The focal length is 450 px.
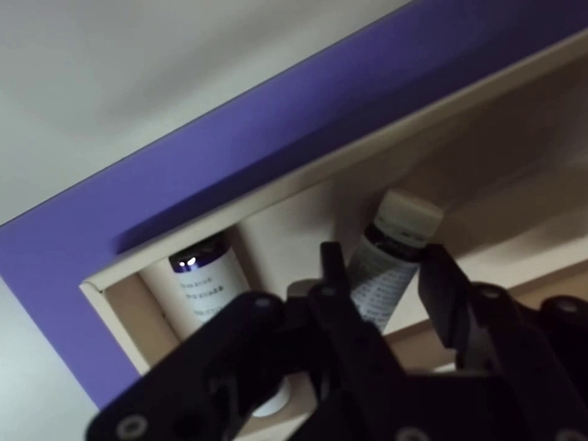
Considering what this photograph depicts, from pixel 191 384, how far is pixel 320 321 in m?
0.03

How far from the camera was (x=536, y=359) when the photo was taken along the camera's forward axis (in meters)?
0.09

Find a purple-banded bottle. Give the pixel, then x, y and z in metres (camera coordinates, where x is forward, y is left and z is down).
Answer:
(209,278), at (0.169, 0.032, 0.022)

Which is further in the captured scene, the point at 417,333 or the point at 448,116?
the point at 417,333

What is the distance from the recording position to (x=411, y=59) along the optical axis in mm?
156

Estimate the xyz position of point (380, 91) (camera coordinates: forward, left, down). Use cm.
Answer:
(16.1, -3.1, -4.6)

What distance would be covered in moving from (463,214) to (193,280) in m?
0.11

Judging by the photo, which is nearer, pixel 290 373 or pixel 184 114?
pixel 290 373

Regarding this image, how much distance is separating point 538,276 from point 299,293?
0.313 feet

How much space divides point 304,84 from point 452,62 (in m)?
0.05

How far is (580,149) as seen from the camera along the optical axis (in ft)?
0.52

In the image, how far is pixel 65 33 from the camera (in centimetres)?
16.8

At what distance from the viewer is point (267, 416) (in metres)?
0.21

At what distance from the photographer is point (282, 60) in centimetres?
16.2

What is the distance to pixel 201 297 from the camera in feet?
0.57

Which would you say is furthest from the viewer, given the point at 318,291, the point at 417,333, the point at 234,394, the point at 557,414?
the point at 417,333

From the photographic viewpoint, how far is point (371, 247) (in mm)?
159

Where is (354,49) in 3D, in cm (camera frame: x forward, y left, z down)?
(15.7, -2.1, -6.0)

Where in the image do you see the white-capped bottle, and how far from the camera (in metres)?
(383, 278), 0.158 metres
